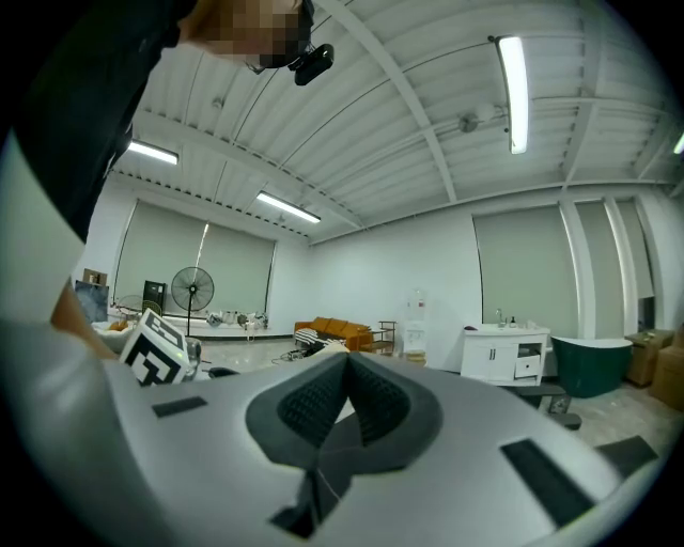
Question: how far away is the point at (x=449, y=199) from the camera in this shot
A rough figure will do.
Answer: 7 ft.

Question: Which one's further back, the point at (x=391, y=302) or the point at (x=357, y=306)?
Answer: The point at (x=357, y=306).

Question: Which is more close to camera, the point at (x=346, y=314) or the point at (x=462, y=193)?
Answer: The point at (x=462, y=193).

